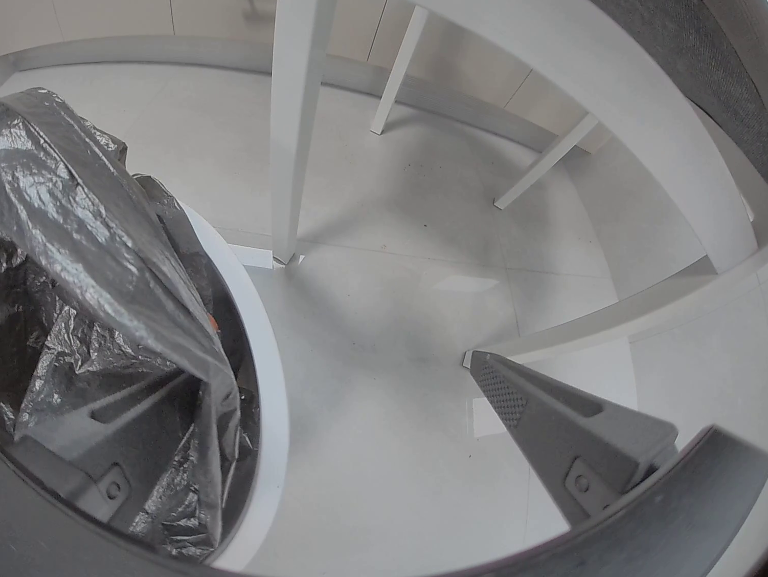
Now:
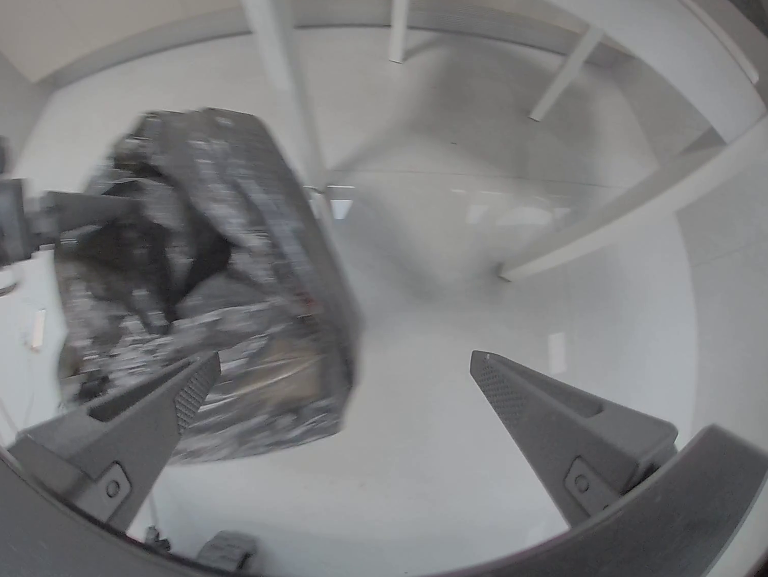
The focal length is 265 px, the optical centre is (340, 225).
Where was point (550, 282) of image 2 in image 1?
hidden
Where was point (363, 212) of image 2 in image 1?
[328, 290]
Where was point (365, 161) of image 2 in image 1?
[335, 232]
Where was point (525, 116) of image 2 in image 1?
[491, 205]
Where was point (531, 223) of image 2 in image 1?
[492, 311]
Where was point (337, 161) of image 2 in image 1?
[306, 230]
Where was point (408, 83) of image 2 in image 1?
[385, 157]
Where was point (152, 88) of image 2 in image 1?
[116, 99]
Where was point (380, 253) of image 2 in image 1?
[343, 337]
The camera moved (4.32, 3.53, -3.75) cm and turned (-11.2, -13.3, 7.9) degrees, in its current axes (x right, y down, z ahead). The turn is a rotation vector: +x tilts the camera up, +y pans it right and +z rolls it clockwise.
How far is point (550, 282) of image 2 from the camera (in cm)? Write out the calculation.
In image 1: hidden, so can't triangulate
Depth ~ 36.4 cm
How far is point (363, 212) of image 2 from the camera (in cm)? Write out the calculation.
In image 1: (328, 290)
Lens distortion: small
With the camera's turn undone = (328, 290) rotated by (11.2, 13.3, -7.9) degrees = (395, 234)
Shift in x = 395 - 363 = 32 px
Pixels from centre = 395 - 340 = 55 px
Depth = (focal length * move right - pixels from centre * move ahead) / shift = (265 * 4.32 - 55 * (-3.75)) / 32 = (1144.8 - (-206.25)) / 32 = 1351.05 / 32 = 42.2 cm
